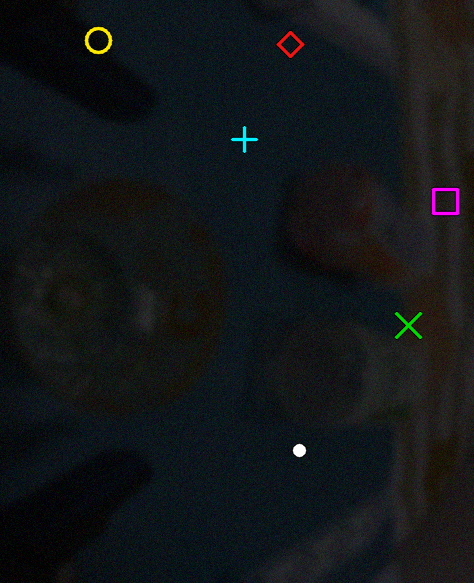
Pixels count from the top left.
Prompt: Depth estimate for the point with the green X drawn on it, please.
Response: 67.7 centimeters

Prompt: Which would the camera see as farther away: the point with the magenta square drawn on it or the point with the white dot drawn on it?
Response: the point with the magenta square drawn on it

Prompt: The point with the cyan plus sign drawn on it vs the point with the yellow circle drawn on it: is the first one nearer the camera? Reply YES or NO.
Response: NO

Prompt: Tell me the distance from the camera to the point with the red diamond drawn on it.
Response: 22.5 centimeters

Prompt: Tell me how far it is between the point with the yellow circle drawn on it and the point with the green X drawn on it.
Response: 70.9 centimeters

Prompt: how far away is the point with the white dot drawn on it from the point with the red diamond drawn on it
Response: 27.6 centimeters

